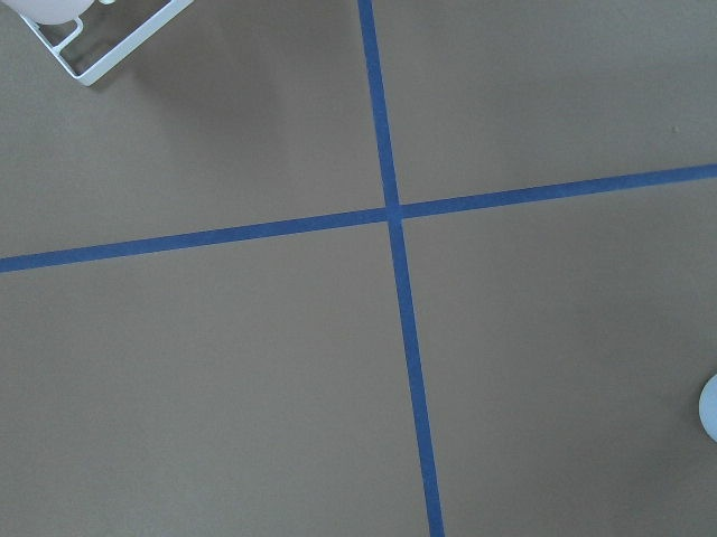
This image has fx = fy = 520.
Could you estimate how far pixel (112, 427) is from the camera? Roughly 366 millimetres
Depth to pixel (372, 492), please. Roughly 365 millimetres
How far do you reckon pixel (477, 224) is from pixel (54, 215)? Roughly 299 millimetres
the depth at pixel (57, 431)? Roughly 366 millimetres
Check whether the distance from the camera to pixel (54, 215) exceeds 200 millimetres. Yep
